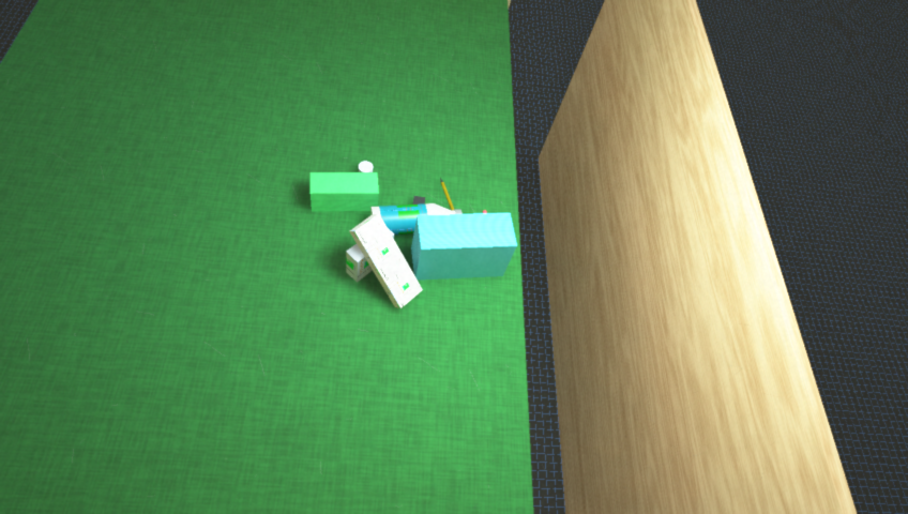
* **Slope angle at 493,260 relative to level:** 90°
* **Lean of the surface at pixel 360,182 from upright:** 90°
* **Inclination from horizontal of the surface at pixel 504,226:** 0°
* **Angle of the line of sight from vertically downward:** 32°
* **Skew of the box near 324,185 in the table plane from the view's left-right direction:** 7°
